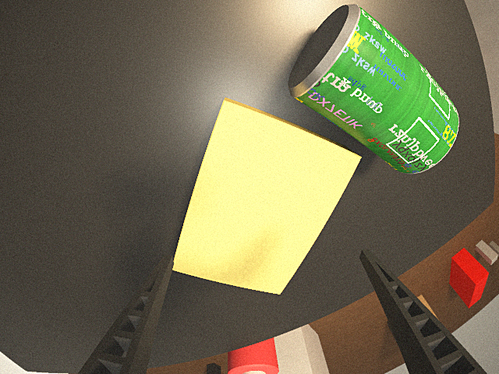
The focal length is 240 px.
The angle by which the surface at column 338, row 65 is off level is 21 degrees.
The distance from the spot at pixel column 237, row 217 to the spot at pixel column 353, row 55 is 13.6 centimeters.
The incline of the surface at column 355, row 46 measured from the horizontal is 2 degrees.
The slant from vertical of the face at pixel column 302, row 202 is 90 degrees.
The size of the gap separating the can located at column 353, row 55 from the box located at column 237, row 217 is 0.9 centimeters.
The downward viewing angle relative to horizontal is 65 degrees.
